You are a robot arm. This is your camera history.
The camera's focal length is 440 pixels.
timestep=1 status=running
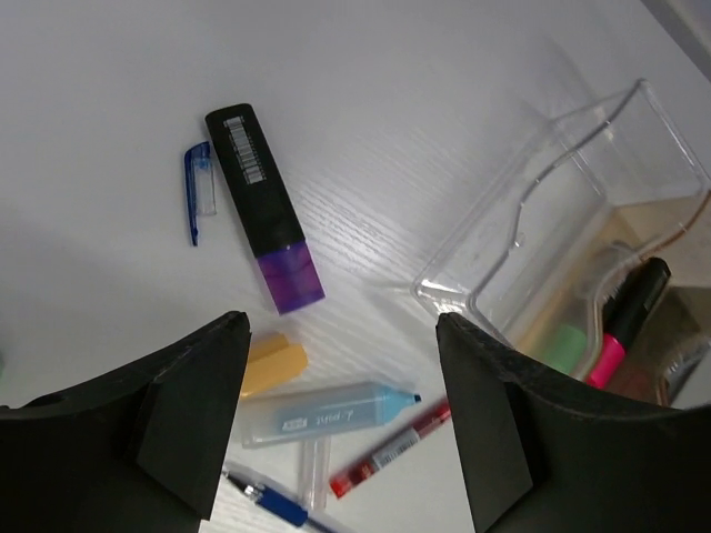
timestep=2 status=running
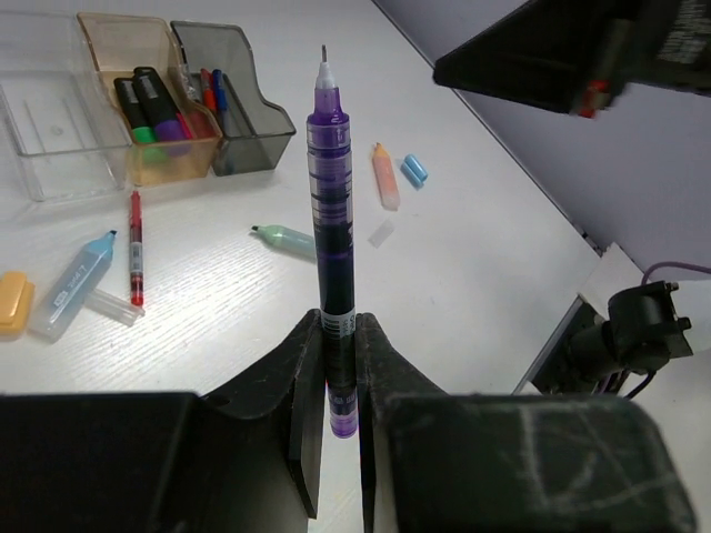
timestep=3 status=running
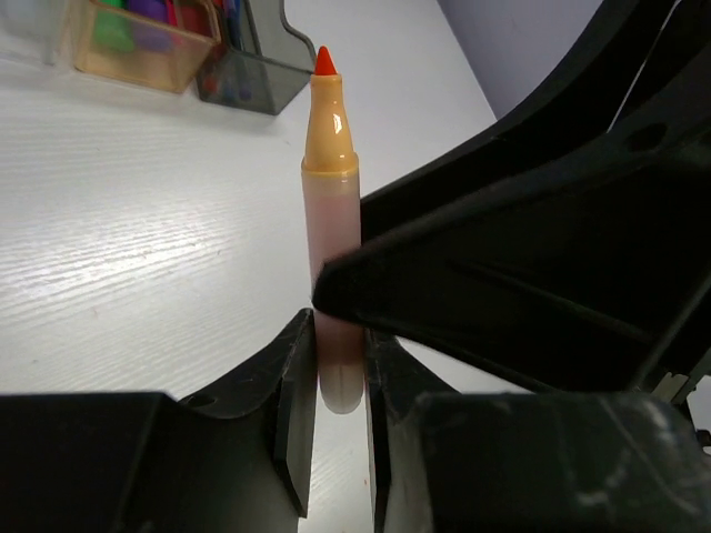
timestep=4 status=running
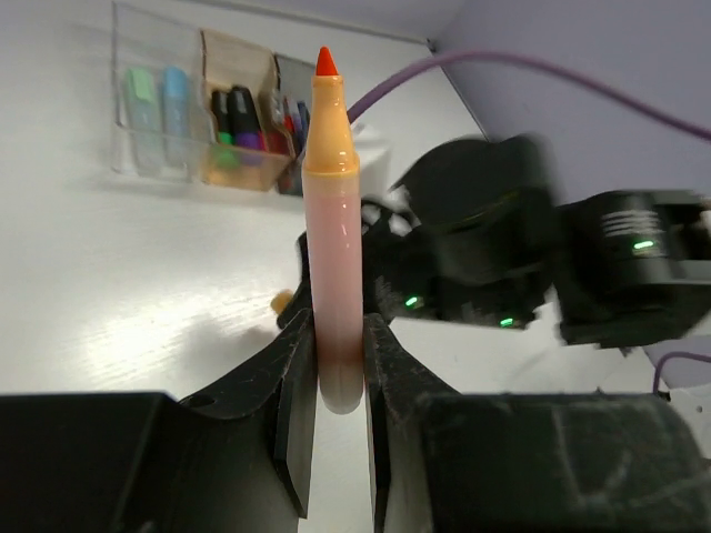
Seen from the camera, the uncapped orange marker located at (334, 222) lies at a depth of 0.103 m.
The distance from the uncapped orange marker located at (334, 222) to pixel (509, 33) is 0.878 m.
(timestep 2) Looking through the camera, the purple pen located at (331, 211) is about 0.100 m away.
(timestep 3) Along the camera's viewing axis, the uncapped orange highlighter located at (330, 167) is 0.097 m out.
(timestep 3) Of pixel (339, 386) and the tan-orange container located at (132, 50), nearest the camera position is pixel (339, 386).
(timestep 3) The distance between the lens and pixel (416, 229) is 0.099 m.
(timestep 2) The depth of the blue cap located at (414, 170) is 0.592 m.
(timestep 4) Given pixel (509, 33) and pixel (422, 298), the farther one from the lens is pixel (509, 33).
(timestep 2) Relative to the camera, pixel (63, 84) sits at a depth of 0.427 m.
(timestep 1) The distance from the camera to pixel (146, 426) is 0.079 m.
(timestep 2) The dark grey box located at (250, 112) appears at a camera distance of 0.505 m.
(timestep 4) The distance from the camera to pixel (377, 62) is 0.731 m.
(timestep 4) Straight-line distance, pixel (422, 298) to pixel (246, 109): 0.327 m.
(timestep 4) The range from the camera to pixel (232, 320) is 0.391 m.
